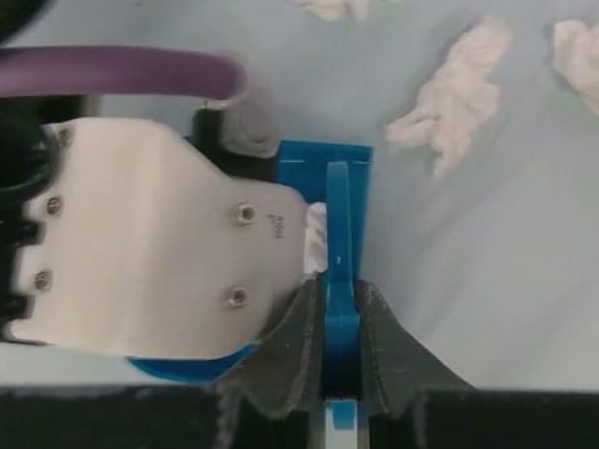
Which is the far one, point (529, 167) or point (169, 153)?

point (529, 167)

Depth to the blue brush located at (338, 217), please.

132 mm

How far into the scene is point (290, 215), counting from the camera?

135 mm

